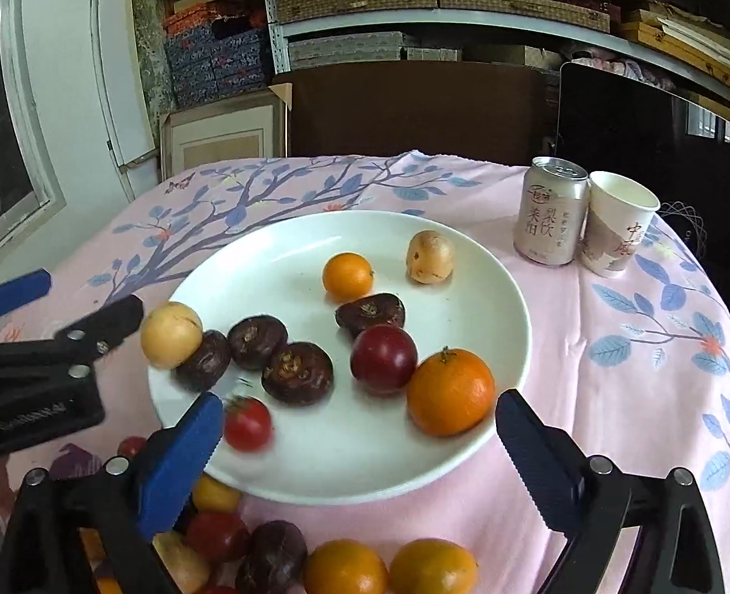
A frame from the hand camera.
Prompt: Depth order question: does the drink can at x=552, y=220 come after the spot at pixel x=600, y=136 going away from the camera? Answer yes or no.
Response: No.

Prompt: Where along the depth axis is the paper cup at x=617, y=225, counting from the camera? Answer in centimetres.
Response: 22.9 centimetres.

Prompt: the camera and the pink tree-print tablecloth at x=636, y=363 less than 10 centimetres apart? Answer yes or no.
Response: No.

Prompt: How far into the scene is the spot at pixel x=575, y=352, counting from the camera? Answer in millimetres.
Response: 210 millimetres.

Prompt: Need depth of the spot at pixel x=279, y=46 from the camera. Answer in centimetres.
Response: 93.3 centimetres.

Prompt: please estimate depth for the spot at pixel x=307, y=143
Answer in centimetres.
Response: 109.5 centimetres.

